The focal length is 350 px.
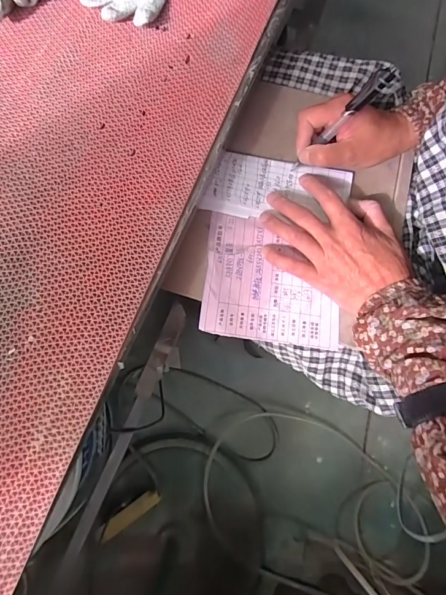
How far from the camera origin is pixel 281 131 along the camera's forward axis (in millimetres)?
401

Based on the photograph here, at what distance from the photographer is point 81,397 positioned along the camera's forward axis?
316mm

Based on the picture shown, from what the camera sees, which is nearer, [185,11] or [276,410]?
[185,11]

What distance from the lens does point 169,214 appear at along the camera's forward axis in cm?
33.0

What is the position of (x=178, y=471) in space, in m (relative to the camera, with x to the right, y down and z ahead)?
(-0.114, 0.404, 0.959)

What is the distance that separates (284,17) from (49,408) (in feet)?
1.555

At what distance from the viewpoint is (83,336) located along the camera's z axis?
0.320m

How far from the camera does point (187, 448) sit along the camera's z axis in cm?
98.1

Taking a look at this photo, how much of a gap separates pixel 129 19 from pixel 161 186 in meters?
0.212

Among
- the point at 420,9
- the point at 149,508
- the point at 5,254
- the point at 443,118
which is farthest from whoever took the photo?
the point at 420,9

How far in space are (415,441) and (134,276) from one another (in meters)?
0.270

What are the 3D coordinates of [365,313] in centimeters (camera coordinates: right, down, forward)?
(13.6, 1.0, 35.3)

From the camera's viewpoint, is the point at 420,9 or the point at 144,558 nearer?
the point at 144,558

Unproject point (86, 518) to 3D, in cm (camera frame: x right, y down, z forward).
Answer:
(-28.7, 43.9, 82.4)

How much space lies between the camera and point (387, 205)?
1.298 ft

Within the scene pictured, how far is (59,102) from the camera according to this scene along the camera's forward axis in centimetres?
33.6

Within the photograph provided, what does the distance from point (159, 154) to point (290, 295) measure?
204 millimetres

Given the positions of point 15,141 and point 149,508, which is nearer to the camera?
point 15,141

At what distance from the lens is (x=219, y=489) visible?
97.3cm

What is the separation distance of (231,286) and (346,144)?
7.52 inches

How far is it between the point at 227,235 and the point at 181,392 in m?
0.783

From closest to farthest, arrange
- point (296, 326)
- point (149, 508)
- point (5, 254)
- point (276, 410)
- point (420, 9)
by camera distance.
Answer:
point (5, 254), point (296, 326), point (149, 508), point (276, 410), point (420, 9)

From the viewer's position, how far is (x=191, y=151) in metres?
0.335
